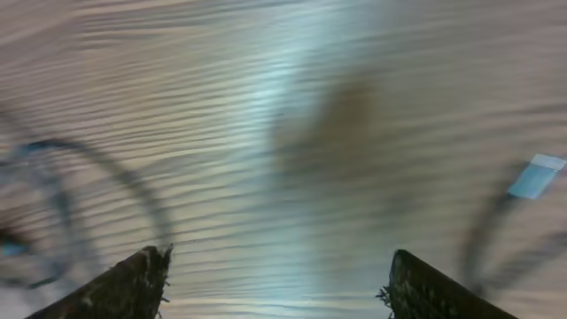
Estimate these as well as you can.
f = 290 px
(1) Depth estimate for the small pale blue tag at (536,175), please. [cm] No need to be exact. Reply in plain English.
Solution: The small pale blue tag at (536,175) appears at a camera distance of 17 cm.
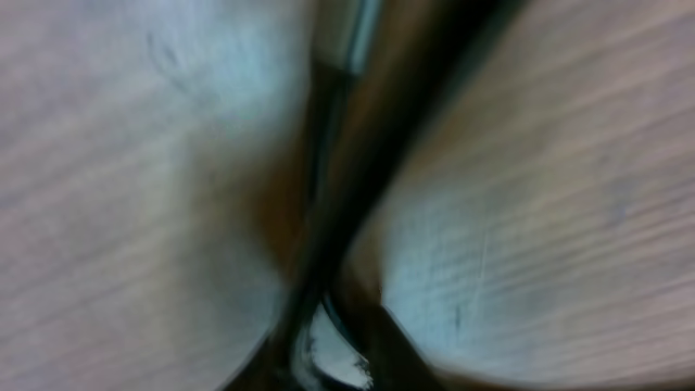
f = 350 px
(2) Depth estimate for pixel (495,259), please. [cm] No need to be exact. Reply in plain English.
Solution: Pixel (495,259) appears at a camera distance of 9 cm.
